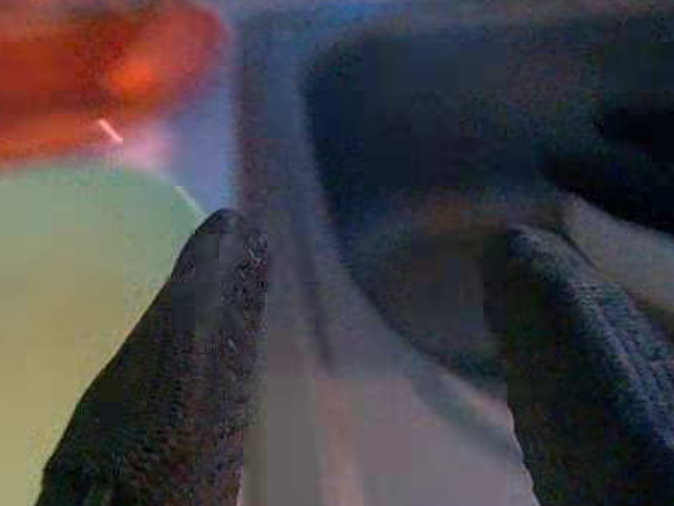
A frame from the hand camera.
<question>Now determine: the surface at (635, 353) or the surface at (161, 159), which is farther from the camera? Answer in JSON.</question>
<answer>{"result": "surface at (161, 159)"}</answer>
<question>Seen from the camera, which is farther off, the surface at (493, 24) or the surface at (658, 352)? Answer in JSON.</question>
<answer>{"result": "surface at (493, 24)"}</answer>
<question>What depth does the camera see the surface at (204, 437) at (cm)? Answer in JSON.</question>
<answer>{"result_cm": 6.6}</answer>
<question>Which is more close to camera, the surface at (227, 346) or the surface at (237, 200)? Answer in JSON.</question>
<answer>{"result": "surface at (227, 346)"}</answer>
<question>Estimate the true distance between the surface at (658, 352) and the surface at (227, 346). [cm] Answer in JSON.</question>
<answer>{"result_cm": 4.9}</answer>
